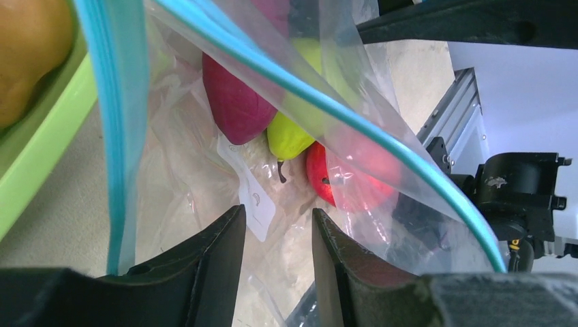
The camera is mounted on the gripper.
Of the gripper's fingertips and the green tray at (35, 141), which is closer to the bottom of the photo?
the gripper's fingertips
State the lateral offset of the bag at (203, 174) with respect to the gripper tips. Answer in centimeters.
5.4 centimeters to the left
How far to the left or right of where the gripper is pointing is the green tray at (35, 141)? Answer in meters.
0.067 meters to the left
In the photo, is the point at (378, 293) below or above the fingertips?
below
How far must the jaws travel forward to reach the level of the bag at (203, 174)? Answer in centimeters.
roughly 5.0 centimeters
